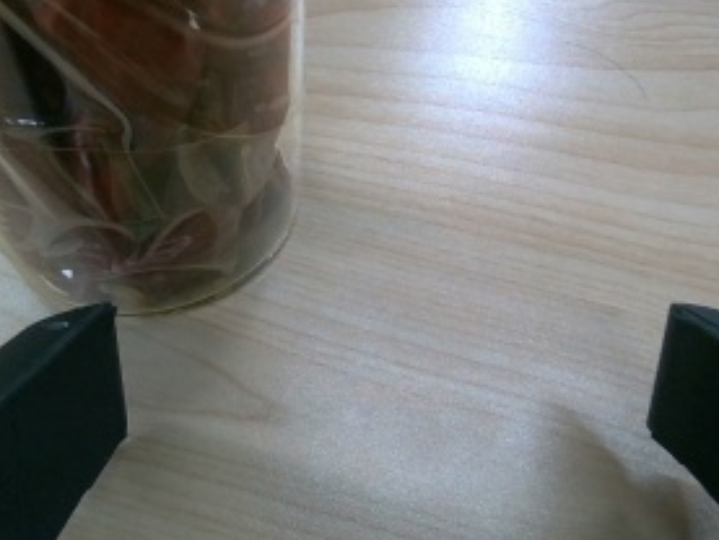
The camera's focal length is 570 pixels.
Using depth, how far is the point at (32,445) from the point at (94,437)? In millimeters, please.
13 mm

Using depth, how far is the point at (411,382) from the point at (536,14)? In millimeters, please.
126 mm

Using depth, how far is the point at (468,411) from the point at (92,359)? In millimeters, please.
66 mm

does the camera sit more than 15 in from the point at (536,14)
no

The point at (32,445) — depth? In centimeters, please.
6.1 cm

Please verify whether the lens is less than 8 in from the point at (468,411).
yes

